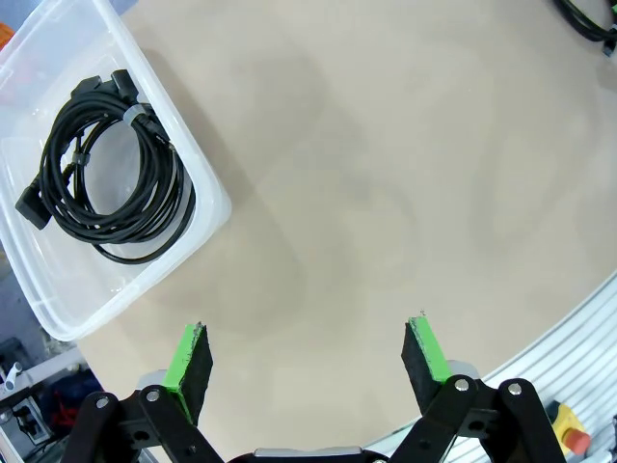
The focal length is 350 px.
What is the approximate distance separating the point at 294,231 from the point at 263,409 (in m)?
0.20

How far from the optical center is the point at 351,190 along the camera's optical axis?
32.6cm

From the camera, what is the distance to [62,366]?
3.713 feet

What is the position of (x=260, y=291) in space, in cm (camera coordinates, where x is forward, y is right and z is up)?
(34.0, -4.6, -5.3)

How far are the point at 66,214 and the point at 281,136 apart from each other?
23.2 centimetres

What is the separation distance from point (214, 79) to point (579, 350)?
0.67 meters

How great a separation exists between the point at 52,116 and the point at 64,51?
3.38 inches

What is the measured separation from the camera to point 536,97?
0.30 metres

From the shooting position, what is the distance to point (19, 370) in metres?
1.30

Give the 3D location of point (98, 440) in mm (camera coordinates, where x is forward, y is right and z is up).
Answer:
(69, -55, -53)

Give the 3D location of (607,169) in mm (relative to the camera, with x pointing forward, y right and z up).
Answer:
(293, 348, 80)

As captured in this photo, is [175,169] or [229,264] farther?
[229,264]

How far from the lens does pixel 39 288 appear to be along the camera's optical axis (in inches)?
9.93

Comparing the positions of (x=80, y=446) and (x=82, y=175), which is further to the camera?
(x=82, y=175)

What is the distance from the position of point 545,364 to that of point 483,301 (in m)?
0.28

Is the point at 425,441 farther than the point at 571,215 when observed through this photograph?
No

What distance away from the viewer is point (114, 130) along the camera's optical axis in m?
0.34

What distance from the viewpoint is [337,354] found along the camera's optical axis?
335mm

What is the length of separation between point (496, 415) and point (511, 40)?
38.4cm

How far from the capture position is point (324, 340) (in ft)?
1.10

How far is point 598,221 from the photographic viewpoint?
0.977 feet
